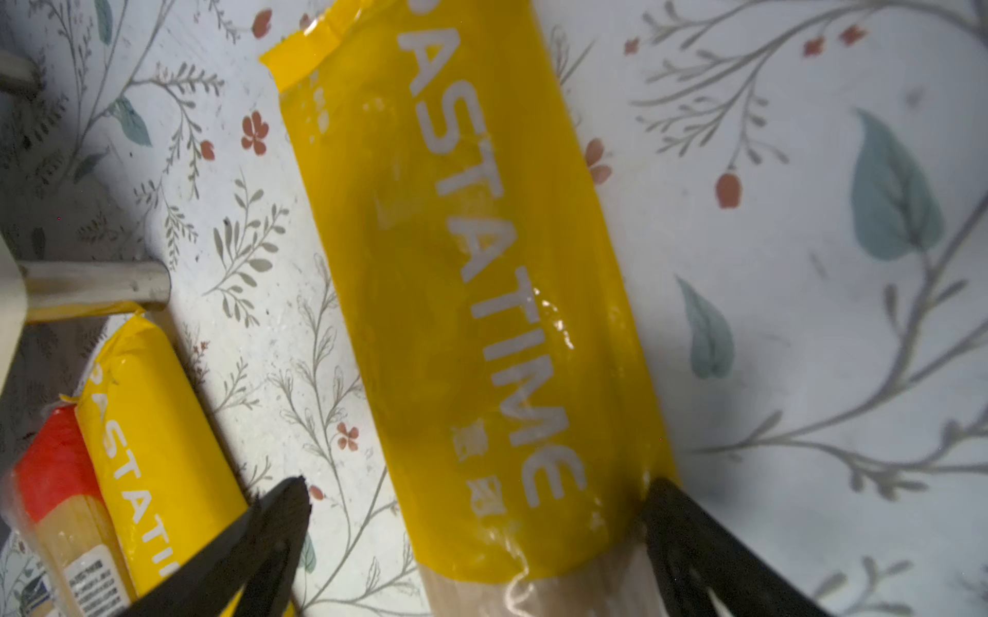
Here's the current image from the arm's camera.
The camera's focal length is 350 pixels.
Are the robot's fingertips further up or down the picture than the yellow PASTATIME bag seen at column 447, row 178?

The robot's fingertips are further down in the picture.

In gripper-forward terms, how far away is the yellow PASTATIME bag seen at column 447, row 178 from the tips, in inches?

1.3 in in the pointing direction.

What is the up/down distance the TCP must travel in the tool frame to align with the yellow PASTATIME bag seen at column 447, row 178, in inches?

You need 2.9 in up.

